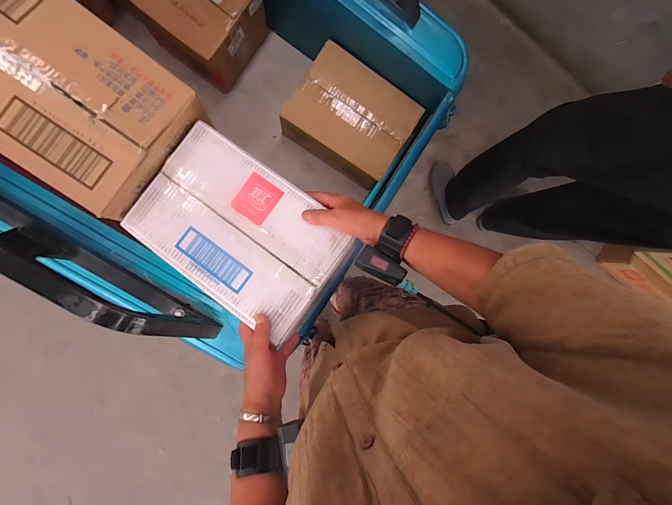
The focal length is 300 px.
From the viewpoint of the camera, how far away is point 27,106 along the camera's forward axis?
1.374ft

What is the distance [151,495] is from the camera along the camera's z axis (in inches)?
43.61

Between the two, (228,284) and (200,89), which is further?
(200,89)

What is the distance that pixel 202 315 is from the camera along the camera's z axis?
0.56 meters

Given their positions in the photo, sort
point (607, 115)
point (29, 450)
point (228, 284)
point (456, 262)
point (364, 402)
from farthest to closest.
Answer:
point (29, 450)
point (607, 115)
point (228, 284)
point (456, 262)
point (364, 402)

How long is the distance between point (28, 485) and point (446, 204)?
6.056ft

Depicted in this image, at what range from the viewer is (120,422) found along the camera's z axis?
110.4 centimetres

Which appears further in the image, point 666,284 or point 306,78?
point 666,284

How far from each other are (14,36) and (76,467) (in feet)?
4.51

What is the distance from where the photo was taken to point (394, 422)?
255mm

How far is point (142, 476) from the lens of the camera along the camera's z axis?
3.631ft

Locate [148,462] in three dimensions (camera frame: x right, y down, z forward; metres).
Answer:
(-0.682, 0.764, 1.104)

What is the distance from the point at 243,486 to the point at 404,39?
78.2cm

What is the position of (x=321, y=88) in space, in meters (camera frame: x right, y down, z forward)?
(-0.033, -0.370, 0.685)

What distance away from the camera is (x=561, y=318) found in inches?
9.28

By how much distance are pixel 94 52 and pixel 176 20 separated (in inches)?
10.47

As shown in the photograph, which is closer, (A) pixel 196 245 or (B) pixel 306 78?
(A) pixel 196 245

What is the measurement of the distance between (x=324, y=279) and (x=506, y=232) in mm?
1014

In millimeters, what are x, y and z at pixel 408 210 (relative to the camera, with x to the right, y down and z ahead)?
(318, -184, 1335)

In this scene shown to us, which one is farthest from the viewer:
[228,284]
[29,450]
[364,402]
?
[29,450]

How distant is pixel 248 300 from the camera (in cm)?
45.9

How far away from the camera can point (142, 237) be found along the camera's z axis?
0.48m

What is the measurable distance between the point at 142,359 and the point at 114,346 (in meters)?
0.11
